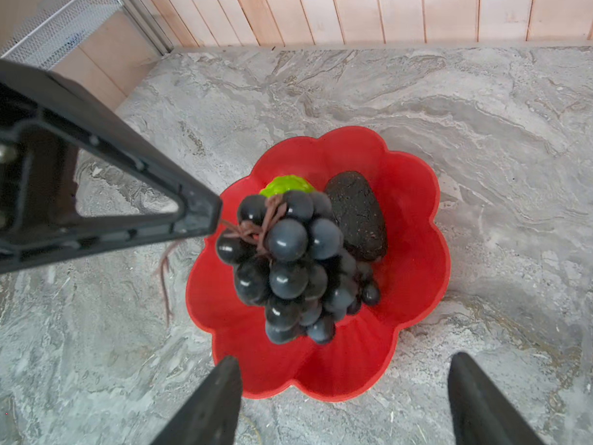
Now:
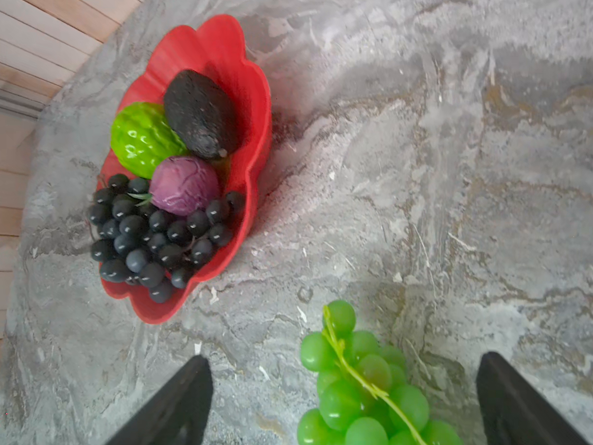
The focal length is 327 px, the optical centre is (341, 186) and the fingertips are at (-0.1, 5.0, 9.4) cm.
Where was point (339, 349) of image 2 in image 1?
out of view
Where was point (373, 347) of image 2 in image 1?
out of view
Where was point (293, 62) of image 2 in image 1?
[451, 229]
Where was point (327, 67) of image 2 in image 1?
[484, 263]
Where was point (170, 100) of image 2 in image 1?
[343, 195]
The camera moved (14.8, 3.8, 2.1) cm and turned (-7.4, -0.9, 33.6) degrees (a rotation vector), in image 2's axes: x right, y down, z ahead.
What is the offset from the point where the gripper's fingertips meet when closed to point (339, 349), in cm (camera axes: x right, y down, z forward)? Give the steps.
In image 1: out of view, so can't triangulate
Depth by eye ≈ 16.0 cm
Right of the camera ≈ -0.1 cm
Down from the camera ≈ 7.5 cm
From the fingertips = (right, down, depth) − fingertips = (-0.1, 7.5, 16.0) − (-0.1, 5.0, 9.4) = (0.0, 2.5, 6.6) cm
If I closed now, would that point be between the fingertips? no
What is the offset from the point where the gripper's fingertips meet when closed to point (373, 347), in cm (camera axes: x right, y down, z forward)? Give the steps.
In image 1: out of view, so can't triangulate
Depth by eye ≈ 17.0 cm
Right of the camera ≈ 1.6 cm
Down from the camera ≈ 7.9 cm
From the fingertips = (right, down, depth) − fingertips = (1.6, 7.9, 17.0) − (-0.1, 5.0, 9.4) = (1.7, 2.9, 7.6) cm
If I closed now, would that point be between the fingertips? no
